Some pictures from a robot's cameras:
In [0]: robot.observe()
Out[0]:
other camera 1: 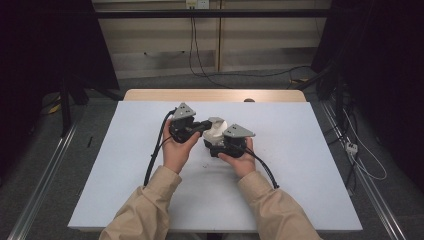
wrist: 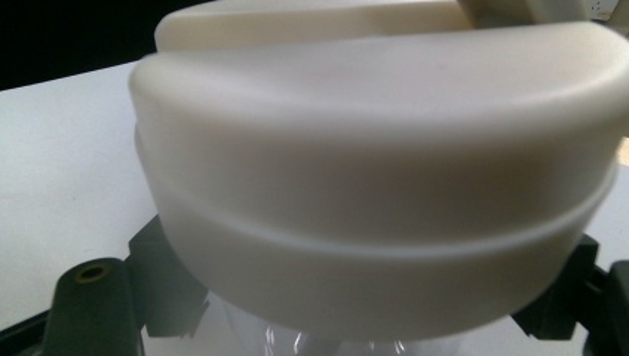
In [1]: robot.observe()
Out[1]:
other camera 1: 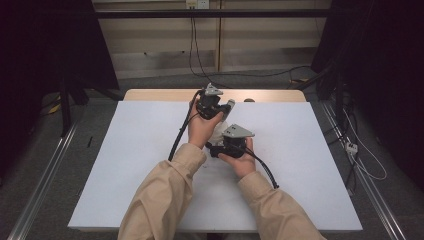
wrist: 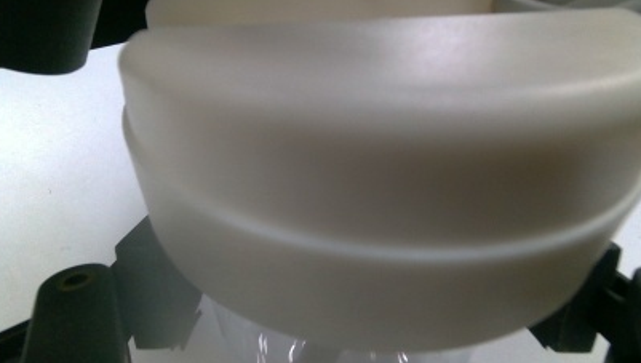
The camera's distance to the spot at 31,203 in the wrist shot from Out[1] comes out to 17.9 centimeters.
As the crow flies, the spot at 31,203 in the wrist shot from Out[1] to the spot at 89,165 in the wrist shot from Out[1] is 3.8 centimeters.
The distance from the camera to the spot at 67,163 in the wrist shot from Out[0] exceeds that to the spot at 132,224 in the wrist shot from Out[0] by 4.6 centimeters.
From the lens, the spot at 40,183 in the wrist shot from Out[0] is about 20.3 centimeters away.
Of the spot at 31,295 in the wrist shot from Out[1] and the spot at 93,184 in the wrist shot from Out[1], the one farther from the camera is the spot at 93,184 in the wrist shot from Out[1].
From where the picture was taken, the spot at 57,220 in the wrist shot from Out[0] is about 17.7 centimeters away.
